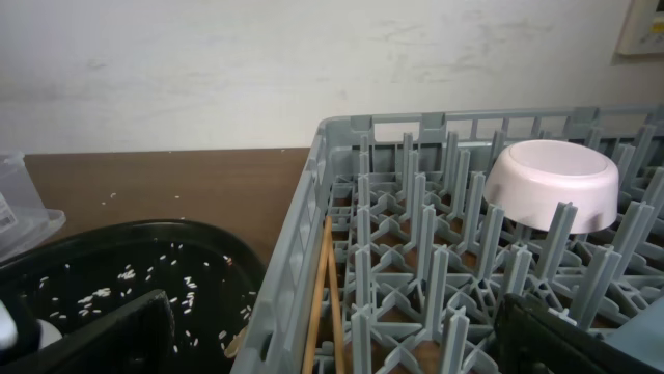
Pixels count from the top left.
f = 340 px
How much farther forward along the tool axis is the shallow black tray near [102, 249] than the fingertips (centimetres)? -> About 26 cm along the axis.
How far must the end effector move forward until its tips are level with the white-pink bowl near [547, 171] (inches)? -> 8 in or so.
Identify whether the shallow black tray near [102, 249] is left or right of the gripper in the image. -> I'm going with left.
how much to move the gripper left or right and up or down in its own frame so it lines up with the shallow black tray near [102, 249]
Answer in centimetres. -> It's 28 cm left and 17 cm down in the gripper's frame.
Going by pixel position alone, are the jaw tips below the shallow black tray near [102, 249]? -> Yes.
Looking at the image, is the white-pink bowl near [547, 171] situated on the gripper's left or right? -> Right, judging by the image.
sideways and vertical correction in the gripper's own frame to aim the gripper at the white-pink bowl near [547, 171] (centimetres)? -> Aligning the claw with the white-pink bowl near [547, 171] in the gripper frame takes 20 cm right and 4 cm down.
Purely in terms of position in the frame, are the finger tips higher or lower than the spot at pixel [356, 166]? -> In the frame, the finger tips appear lower than the spot at pixel [356, 166].
